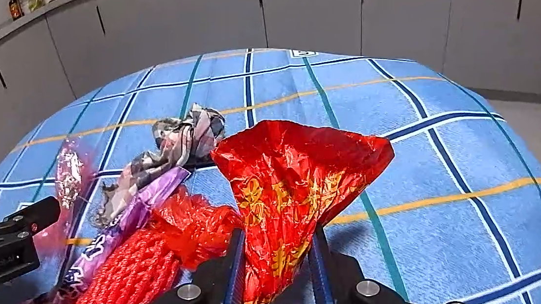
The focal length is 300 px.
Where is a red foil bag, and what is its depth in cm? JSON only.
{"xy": [292, 176], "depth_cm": 11.8}
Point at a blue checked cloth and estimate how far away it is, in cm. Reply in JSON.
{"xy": [463, 218], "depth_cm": 17.4}
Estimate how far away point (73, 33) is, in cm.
130.1
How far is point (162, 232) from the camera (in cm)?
17.4
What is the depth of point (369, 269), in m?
0.164
